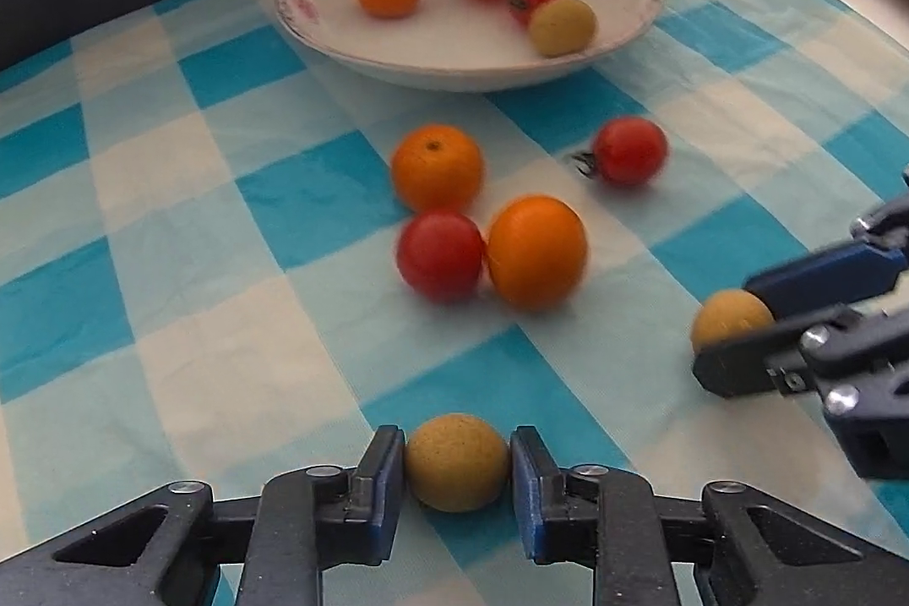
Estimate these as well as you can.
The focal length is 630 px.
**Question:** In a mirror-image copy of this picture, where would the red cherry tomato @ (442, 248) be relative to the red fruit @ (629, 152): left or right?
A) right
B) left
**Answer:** A

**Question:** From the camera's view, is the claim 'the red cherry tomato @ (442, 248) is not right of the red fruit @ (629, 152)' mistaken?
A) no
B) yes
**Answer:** A

